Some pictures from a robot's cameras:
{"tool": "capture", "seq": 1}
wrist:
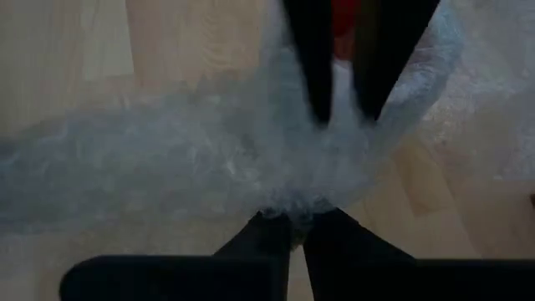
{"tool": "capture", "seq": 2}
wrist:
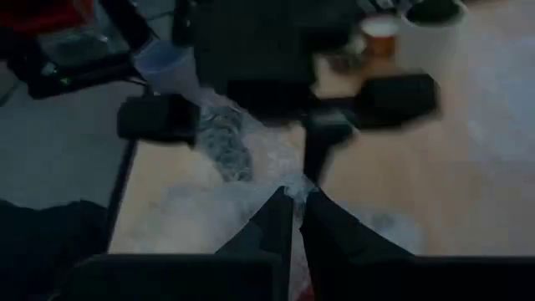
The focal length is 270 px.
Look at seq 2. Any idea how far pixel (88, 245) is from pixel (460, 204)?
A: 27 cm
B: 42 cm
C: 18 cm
B

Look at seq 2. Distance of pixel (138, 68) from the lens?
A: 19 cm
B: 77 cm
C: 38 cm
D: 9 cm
C

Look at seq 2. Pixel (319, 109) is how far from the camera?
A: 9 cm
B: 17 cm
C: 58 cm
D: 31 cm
B

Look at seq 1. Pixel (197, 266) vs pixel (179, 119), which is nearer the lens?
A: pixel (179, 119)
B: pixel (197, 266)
B

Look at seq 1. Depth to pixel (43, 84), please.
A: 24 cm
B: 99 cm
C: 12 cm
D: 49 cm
A

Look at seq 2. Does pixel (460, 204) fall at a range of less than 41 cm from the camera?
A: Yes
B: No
A

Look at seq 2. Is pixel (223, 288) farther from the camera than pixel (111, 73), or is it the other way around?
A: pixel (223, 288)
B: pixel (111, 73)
B

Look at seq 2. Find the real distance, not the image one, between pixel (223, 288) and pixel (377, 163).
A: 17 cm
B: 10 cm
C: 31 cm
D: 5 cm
C

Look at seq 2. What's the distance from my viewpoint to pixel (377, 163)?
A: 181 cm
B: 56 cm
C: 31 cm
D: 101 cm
C

